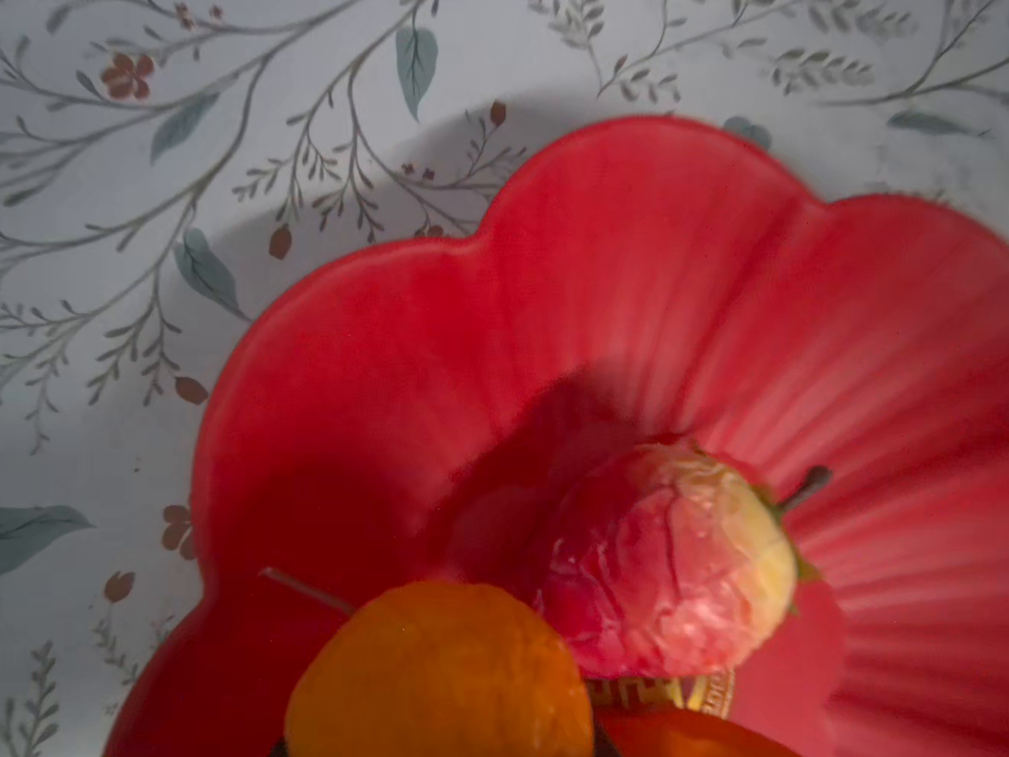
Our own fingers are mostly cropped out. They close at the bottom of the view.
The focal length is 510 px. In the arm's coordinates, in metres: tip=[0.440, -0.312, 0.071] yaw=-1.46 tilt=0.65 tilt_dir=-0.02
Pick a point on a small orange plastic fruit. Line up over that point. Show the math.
Small orange plastic fruit: pixel (436, 731)
Spot straight below the gripper: (435, 740)
Offset right in the image ≈ -0.003 m
Offset up in the image ≈ 0.010 m
Image right, in the arm's axes = (cos(yaw), sin(yaw)) = (cos(-1.46), sin(-1.46)) = (0.111, -0.994)
Image up, in the arm's axes = (-sin(yaw), cos(yaw)) = (0.994, 0.111)
Move = offset right × image right + offset up × image up = -0.003 × (0.111, -0.994) + 0.010 × (0.994, 0.111) = (0.010, 0.004) m
Goal = tip + move = (0.440, -0.312) + (0.010, 0.004) = (0.450, -0.308) m
Length of the move = √(0.010² + 0.004²) = 0.011 m
Lined up before moving (within 0.02 m)? 0.011 < 0.02, so yes
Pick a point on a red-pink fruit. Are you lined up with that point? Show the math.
Red-pink fruit: pixel (663, 573)
Spot straight below the gripper: (435, 740)
Offset right in the image ≈ 0.047 m
Offset up in the image ≈ 0.028 m
Image right, in the arm's axes = (cos(yaw), sin(yaw)) = (cos(-1.46), sin(-1.46)) = (0.111, -0.994)
Image up, in the arm's axes = (-sin(yaw), cos(yaw)) = (0.994, 0.111)
Move = offset right × image right + offset up × image up = 0.047 × (0.111, -0.994) + 0.028 × (0.994, 0.111) = (0.033, -0.044) m
Goal = tip + move = (0.440, -0.312) + (0.033, -0.044) = (0.473, -0.356) m
Length of the move = √(0.033² + (-0.044)²) = 0.055 m
Lined up (within 0.02 m)? 0.055 ≥ 0.02, so no
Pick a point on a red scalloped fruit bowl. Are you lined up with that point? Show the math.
Red scalloped fruit bowl: pixel (659, 295)
Spot straight below the gripper: (435, 740)
Offset right in the image ≈ 0.062 m
Offset up in the image ≈ 0.095 m
Image right, in the arm's axes = (cos(yaw), sin(yaw)) = (cos(-1.46), sin(-1.46)) = (0.111, -0.994)
Image up, in the arm's axes = (-sin(yaw), cos(yaw)) = (0.994, 0.111)
Move = offset right × image right + offset up × image up = 0.062 × (0.111, -0.994) + 0.095 × (0.994, 0.111) = (0.101, -0.051) m
Goal = tip + move = (0.440, -0.312) + (0.101, -0.051) = (0.541, -0.363) m
Length of the move = √(0.101² + (-0.051)²) = 0.113 m
Lined up (within 0.02 m)? 0.113 ≥ 0.02, so no
